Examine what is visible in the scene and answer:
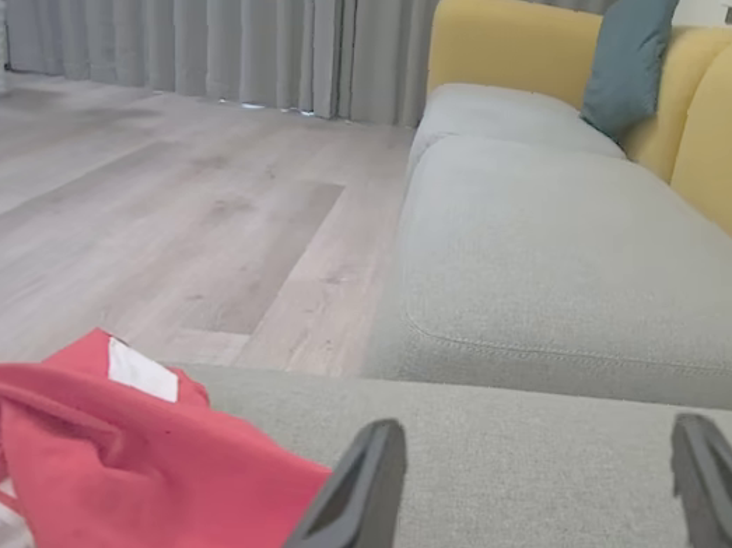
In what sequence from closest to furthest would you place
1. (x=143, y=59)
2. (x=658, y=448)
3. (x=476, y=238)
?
(x=658, y=448), (x=476, y=238), (x=143, y=59)

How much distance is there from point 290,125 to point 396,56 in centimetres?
68.0

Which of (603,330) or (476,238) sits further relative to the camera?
(476,238)

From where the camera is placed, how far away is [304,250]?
6.090 ft

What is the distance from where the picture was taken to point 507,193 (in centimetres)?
106.9

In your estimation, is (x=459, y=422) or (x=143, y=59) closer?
(x=459, y=422)

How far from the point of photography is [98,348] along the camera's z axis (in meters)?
0.41

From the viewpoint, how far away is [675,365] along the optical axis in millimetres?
630

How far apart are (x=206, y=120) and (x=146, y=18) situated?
0.84 meters

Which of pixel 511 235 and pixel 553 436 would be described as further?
pixel 511 235

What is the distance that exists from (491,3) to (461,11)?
0.417ft

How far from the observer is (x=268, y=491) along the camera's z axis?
27.6 cm

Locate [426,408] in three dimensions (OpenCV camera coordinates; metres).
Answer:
(0.040, 0.090, 0.458)

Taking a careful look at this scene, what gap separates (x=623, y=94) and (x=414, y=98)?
201.4 cm

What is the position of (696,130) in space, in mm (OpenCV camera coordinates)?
(735, -334, 1478)

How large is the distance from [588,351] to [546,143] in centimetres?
109.2

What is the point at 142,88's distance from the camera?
153.31 inches

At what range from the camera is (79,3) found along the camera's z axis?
3814 millimetres

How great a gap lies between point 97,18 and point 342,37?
1.16 metres

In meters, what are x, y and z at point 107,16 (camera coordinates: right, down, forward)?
(-1.188, -1.209, 3.816)

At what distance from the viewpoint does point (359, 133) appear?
11.238ft

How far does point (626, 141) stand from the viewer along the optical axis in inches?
75.98

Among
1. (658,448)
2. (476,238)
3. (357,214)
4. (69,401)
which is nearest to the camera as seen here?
(69,401)
